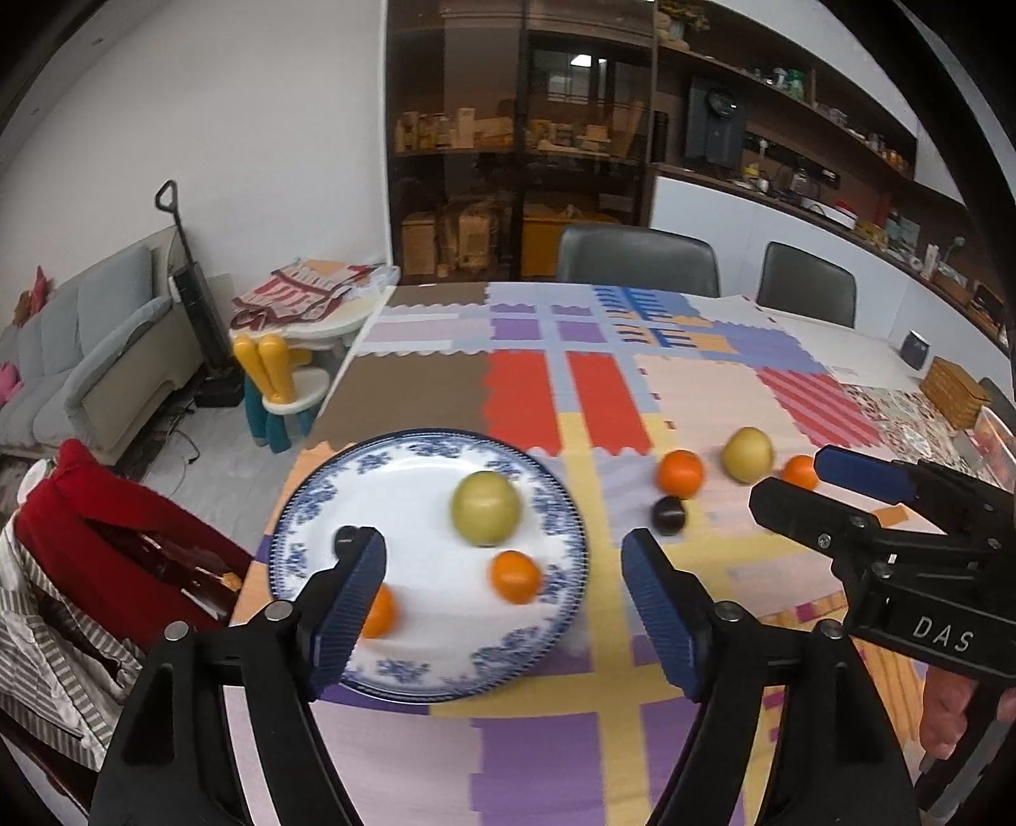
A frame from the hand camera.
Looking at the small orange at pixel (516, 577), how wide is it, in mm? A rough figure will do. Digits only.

34

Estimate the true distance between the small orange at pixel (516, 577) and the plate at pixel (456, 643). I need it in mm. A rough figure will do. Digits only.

53

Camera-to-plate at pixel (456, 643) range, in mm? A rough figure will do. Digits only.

201

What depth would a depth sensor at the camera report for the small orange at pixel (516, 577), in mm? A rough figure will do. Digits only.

216

